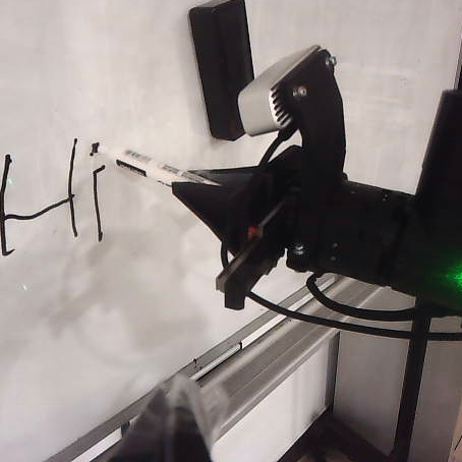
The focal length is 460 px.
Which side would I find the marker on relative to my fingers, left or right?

left

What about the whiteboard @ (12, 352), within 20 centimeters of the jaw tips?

no

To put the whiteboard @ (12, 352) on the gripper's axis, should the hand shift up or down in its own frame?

down

